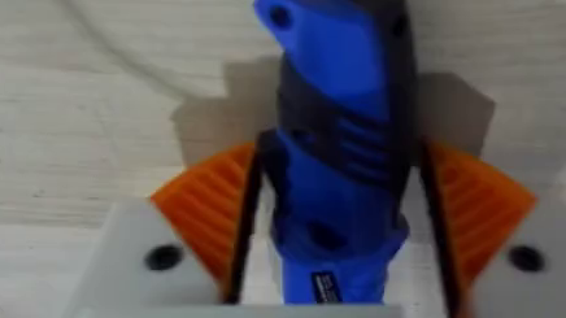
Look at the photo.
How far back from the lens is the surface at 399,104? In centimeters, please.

Approx. 14.4 cm.

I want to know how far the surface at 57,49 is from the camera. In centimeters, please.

Approx. 17.9 cm.

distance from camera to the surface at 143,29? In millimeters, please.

Approx. 171 mm.

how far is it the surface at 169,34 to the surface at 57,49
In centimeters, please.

Approx. 4.2 cm.

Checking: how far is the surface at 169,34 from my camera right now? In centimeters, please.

Approx. 17.1 cm.

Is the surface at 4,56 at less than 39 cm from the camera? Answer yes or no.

Yes.

